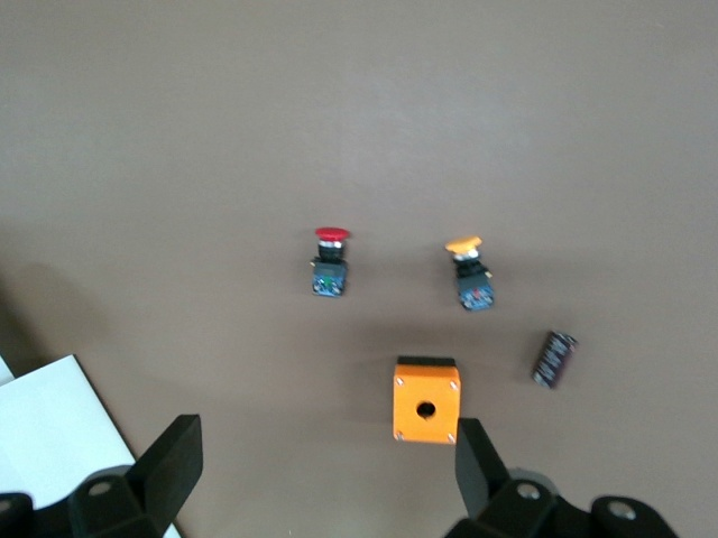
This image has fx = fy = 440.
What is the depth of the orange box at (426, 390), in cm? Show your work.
True size ~ 9.4 cm
Edges: (424, 441), (428, 358)
Apparent size = sqrt((428 - 424)**2 + (441 - 358)**2) = 83 px
Depth = focal length * true size / apparent size = 440 * 9.4 / 83 = 49.8 cm
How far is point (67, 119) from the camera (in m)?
0.538
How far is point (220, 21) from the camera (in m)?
0.491
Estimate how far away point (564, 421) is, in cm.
52.9
